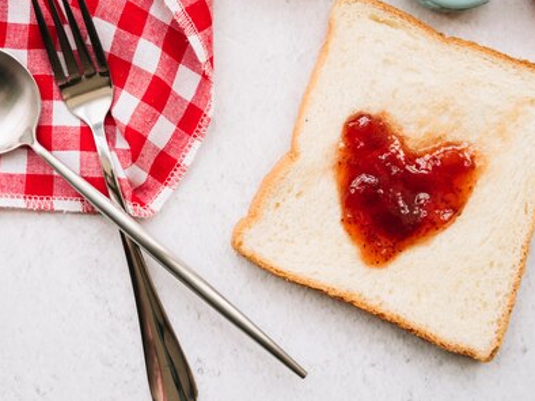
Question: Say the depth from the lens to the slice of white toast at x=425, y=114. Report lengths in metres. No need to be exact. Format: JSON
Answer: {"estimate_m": 0.44}

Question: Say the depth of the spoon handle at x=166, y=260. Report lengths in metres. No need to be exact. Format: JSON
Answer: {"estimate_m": 0.42}

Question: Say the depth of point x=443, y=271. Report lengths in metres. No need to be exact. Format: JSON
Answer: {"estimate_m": 0.43}

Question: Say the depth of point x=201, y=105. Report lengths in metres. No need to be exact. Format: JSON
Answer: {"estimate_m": 0.44}

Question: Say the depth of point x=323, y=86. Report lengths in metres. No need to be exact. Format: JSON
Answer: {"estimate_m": 0.44}

